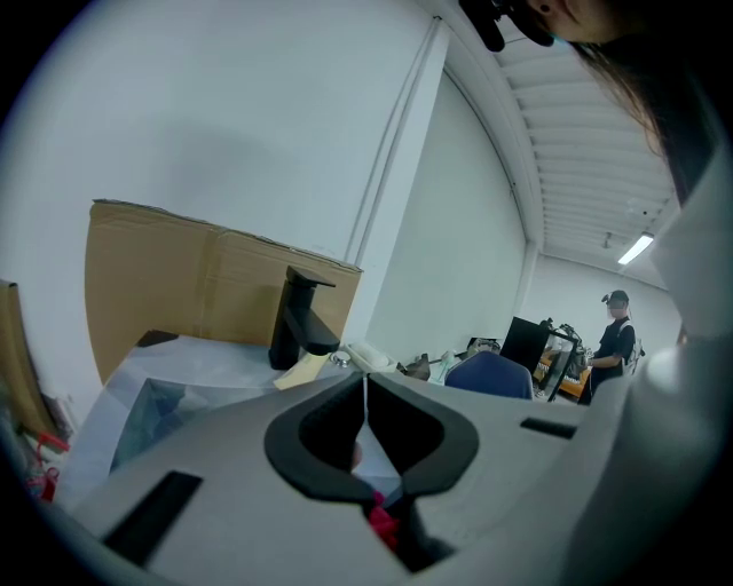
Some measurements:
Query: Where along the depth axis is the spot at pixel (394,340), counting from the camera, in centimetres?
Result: 91.2 cm
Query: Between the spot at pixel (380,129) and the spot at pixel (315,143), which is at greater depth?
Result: The spot at pixel (380,129)
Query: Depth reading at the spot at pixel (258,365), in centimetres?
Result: 25.0 cm
